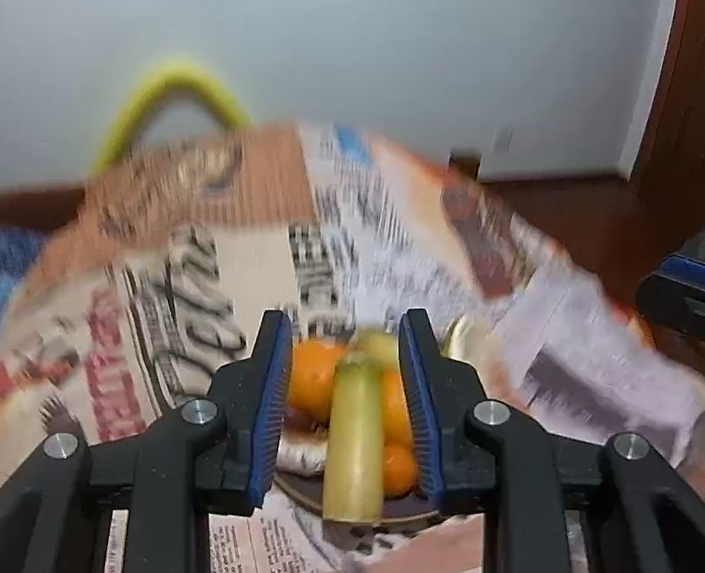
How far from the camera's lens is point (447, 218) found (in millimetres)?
630

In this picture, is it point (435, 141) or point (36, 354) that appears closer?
point (36, 354)

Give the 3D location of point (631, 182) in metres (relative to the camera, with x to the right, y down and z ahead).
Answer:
(1.440, -0.476, 2.055)

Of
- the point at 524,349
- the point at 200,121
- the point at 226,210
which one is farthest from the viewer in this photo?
the point at 200,121

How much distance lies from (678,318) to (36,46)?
1536 millimetres

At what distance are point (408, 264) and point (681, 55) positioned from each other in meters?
2.020

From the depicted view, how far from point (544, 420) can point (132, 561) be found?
0.361m

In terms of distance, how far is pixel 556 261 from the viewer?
2.014 ft

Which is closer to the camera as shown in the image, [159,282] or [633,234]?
[159,282]

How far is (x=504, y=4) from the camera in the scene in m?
1.395

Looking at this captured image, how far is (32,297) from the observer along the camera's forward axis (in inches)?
18.85

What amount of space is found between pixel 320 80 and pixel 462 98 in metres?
0.555

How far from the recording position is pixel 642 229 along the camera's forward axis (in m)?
1.823

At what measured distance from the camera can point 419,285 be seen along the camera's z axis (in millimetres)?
507

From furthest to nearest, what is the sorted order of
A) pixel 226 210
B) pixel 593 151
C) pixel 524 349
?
pixel 593 151 → pixel 226 210 → pixel 524 349

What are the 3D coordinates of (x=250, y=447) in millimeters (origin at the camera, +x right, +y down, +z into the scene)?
(-18, 29, 79)

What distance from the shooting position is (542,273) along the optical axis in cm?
56.2

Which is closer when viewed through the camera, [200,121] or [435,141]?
[200,121]

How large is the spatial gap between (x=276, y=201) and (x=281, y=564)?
42.5cm

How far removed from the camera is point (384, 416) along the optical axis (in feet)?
0.991

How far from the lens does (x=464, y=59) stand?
1499 millimetres

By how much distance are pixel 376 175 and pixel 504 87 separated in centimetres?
126.2

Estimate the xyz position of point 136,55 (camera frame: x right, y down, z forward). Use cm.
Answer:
(-64.7, -65.9, 115.0)
